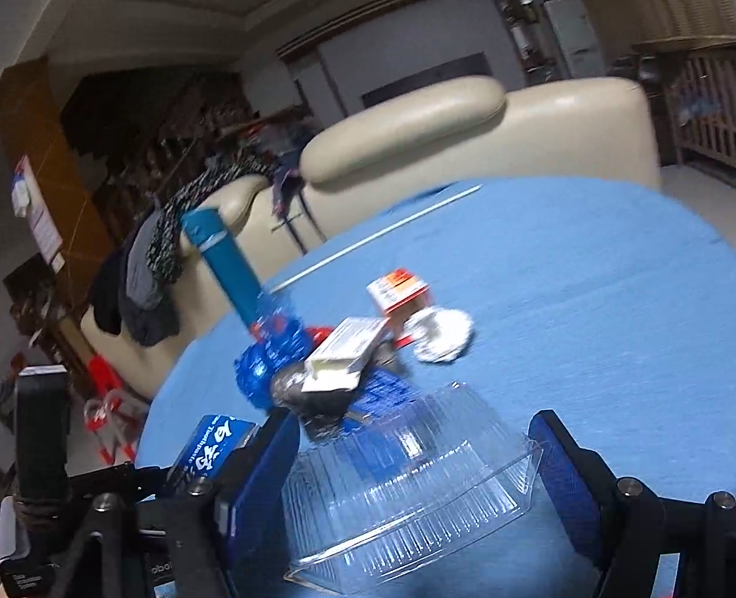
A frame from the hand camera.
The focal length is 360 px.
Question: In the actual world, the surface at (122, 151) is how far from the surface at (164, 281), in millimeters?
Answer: Around 2733 millimeters, point to point.

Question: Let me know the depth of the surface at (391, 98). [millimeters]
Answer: Estimated at 4139 millimeters.

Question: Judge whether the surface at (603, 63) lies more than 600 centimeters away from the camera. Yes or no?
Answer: No

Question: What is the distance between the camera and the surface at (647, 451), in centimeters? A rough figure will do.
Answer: About 15 centimeters from the camera.

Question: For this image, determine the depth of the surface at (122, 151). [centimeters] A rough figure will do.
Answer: Maybe 270 centimeters.

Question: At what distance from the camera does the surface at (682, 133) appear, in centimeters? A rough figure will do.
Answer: Looks like 151 centimeters.

